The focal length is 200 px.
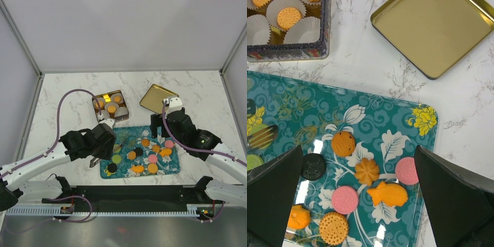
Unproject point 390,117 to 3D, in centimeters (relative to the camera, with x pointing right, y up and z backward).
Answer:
(3.5, 1.0, -35.1)

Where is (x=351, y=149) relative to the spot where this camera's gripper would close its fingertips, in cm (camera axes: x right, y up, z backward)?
(-2.3, -2.2, -18.8)

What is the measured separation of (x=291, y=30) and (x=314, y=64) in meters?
0.071

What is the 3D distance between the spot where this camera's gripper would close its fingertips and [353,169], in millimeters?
198

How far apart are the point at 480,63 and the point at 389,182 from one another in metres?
0.265

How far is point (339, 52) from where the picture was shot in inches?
14.95

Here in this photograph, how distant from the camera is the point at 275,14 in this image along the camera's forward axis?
374 millimetres

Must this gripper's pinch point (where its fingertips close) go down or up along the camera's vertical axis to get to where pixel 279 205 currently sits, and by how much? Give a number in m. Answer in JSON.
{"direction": "down", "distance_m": 0.024}

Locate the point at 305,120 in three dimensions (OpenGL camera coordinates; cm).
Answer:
(-11.6, 0.5, -35.5)

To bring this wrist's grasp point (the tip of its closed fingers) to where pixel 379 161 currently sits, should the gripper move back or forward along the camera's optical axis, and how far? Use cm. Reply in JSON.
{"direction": "forward", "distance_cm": 18.9}

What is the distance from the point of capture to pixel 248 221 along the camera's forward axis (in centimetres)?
7.7

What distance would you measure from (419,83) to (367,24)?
0.153 meters

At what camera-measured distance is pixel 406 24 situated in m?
0.381

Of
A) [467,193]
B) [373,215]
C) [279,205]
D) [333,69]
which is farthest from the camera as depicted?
[333,69]

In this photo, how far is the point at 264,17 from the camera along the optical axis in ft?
1.180

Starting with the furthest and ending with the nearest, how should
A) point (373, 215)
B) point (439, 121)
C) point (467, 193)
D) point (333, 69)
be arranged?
point (333, 69)
point (439, 121)
point (373, 215)
point (467, 193)

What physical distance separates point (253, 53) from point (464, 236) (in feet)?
1.327

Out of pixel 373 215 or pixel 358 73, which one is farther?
pixel 358 73

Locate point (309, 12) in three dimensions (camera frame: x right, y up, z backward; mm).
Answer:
(-114, 209, -369)

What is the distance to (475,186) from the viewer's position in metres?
0.079

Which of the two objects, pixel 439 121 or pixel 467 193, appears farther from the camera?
pixel 439 121

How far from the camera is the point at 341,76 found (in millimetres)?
371

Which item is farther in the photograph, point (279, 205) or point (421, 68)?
point (421, 68)

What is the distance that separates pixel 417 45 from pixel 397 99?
114mm

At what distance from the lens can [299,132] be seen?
0.352m

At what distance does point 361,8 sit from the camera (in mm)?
394

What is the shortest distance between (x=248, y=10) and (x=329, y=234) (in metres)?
0.440
